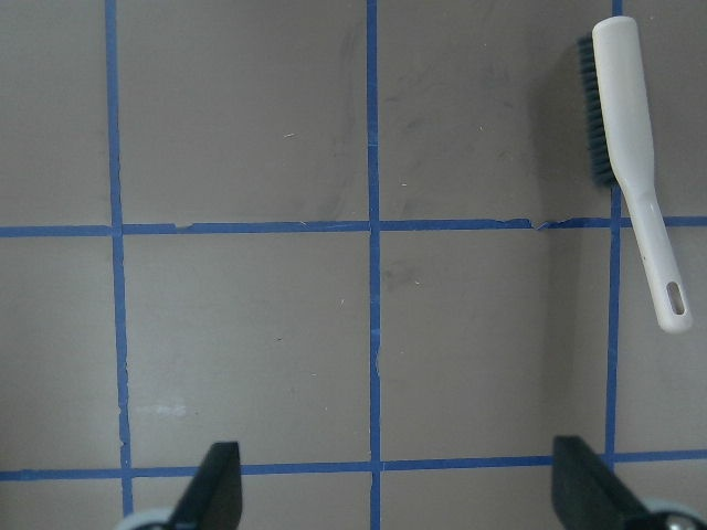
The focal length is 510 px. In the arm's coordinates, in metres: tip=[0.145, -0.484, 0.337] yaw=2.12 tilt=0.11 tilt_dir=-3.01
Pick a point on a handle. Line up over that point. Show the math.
Handle: at (674, 314)
Going straight down, the gripper lands at: (355, 326)
Gap right in the picture ≈ 0.260 m
Gap up in the picture ≈ 0.012 m
Picture right, in the arm's axes = (cos(yaw), sin(yaw)) = (cos(2.12), sin(2.12)) = (-0.522, 0.853)
Picture up, in the arm's axes = (-sin(yaw), cos(yaw)) = (-0.853, -0.522)
Move = gap right × picture right + gap up × picture up = 0.260 × (-0.522, 0.853) + 0.012 × (-0.853, -0.522) = (-0.146, 0.216) m
Target = tip + move = (0.145, -0.484) + (-0.146, 0.216) = (-0.001, -0.268) m
Distance to move = √((-0.146)² + 0.216²) = 0.261 m
Lined up before moving (within 0.02 m)? 0.261 ≥ 0.02, so no
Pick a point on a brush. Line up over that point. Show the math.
Brush: at (610, 54)
Going straight down, the gripper lands at: (355, 326)
Gap right in the picture ≈ 0.220 m
Gap up in the picture ≈ 0.233 m
Picture right, in the arm's axes = (cos(yaw), sin(yaw)) = (cos(2.12), sin(2.12)) = (-0.522, 0.853)
Picture up, in the arm's axes = (-sin(yaw), cos(yaw)) = (-0.853, -0.522)
Move = gap right × picture right + gap up × picture up = 0.220 × (-0.522, 0.853) + 0.233 × (-0.853, -0.522) = (-0.314, 0.066) m
Target = tip + move = (0.145, -0.484) + (-0.314, 0.066) = (-0.169, -0.418) m
Distance to move = √((-0.314)² + 0.066²) = 0.321 m
Lined up before moving (within 0.02 m)? 0.321 ≥ 0.02, so no
